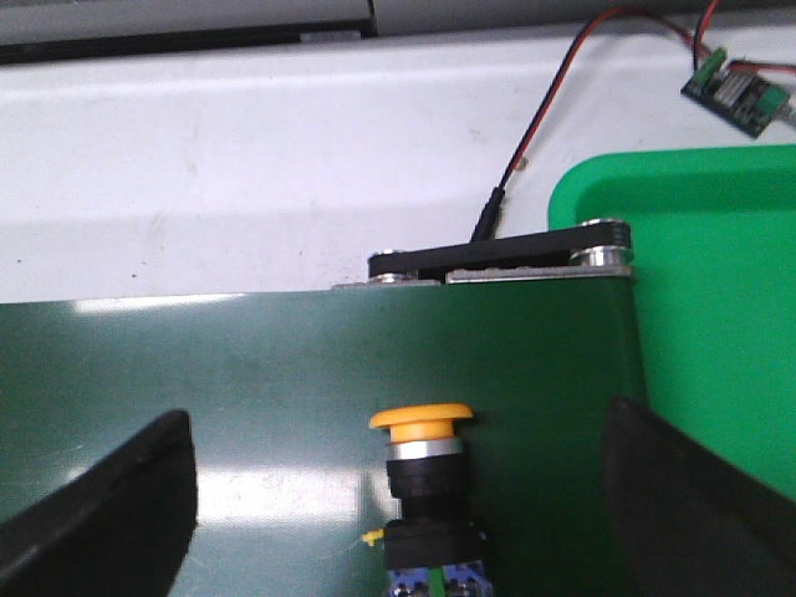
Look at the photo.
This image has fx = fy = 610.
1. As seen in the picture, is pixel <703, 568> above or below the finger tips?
below
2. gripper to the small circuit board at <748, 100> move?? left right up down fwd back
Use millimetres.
right by 191 mm, then up by 46 mm, then forward by 259 mm
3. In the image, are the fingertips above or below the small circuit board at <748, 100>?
below
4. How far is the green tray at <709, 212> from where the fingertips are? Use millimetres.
about 276 mm
